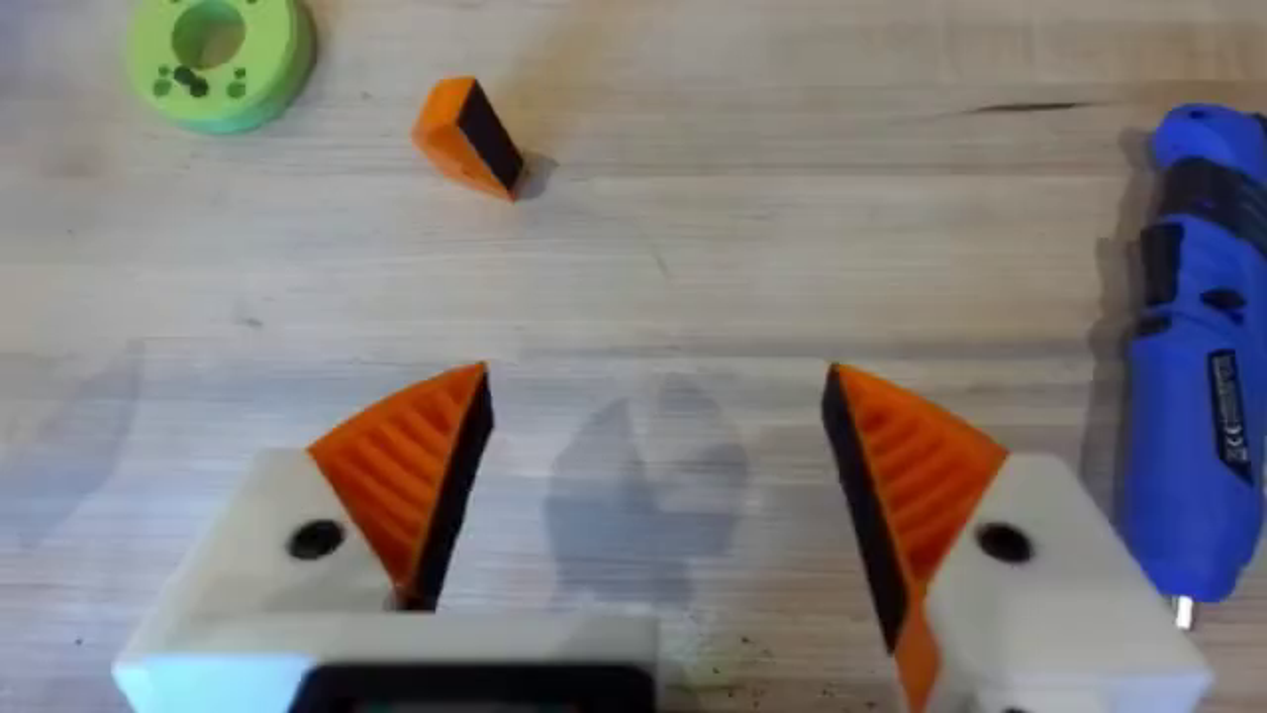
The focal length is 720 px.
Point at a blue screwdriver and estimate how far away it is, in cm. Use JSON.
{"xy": [1204, 456], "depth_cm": 27.8}
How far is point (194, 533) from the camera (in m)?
0.341
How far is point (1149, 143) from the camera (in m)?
0.337
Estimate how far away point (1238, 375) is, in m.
0.282
